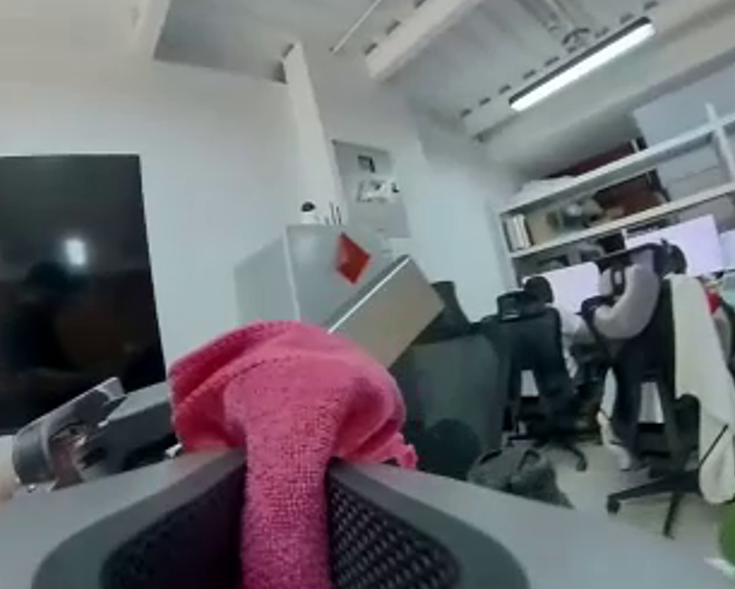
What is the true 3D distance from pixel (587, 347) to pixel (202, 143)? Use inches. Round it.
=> Around 104 inches, point to point.
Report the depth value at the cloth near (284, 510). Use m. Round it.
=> It's roughly 0.08 meters from the lens.
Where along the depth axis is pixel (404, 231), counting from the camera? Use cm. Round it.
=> It's about 218 centimeters away.
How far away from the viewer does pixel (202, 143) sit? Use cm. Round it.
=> Somewhere near 166 centimeters.
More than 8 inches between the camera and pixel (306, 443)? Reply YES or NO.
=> NO
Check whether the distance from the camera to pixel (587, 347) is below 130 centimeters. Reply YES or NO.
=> NO
